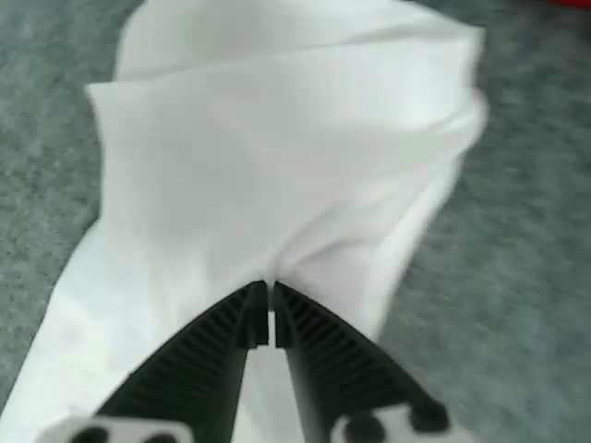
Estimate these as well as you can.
[request] Is the spot at (290, 224) nearer to the camera than the spot at (91, 300), or the other way round?
[reply] the spot at (290, 224)
[request] How far is the spot at (516, 281) from the spot at (253, 235), in centimetres? No need to be exact.
[reply] around 10 cm
[request] Not the pixel distance, the real one: how far is the spot at (376, 326) from the spot at (374, 101), in centimetres? No need to be exact.
[reply] around 9 cm
[request] Determine whether the spot at (374, 101) is located at a distance greater than 7 cm from the camera.
[reply] yes
[request] The spot at (424, 138) is how far from the camera, in centimetres? No need to be exact.
[reply] around 15 cm
